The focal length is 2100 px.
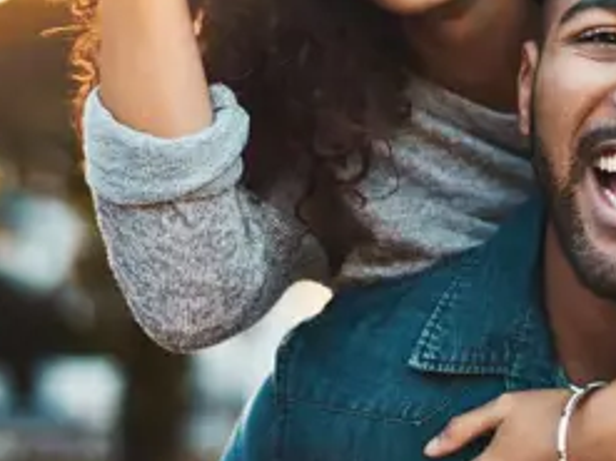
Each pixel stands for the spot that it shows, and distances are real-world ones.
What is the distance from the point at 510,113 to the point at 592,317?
1.50 feet

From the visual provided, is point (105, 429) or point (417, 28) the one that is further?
point (105, 429)

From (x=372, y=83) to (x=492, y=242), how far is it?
0.30m

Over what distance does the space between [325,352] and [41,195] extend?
21542mm

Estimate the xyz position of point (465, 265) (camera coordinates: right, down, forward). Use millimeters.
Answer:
(205, 45, 2746)

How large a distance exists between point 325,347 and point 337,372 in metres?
0.06

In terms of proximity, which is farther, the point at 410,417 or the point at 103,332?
the point at 103,332

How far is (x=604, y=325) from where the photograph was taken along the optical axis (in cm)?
263

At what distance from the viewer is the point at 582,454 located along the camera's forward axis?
2.47 m

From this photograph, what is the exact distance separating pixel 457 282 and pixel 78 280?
2260 cm

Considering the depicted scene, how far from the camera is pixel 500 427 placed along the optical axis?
255 cm

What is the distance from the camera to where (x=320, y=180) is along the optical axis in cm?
279

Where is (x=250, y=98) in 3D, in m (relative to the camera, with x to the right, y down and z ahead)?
(-0.08, -0.18, 2.83)

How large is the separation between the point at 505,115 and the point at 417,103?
125 mm

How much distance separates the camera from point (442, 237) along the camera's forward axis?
9.22 feet

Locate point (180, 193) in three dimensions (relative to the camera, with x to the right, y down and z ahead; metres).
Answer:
(-0.15, -0.04, 2.48)

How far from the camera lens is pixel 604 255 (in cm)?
244

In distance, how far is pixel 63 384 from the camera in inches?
1677

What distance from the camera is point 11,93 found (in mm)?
21679

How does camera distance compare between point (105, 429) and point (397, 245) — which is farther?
point (105, 429)

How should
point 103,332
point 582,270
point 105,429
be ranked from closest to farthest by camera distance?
point 582,270
point 103,332
point 105,429

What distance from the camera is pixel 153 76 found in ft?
8.02

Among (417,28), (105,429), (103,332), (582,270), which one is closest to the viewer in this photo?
(582,270)
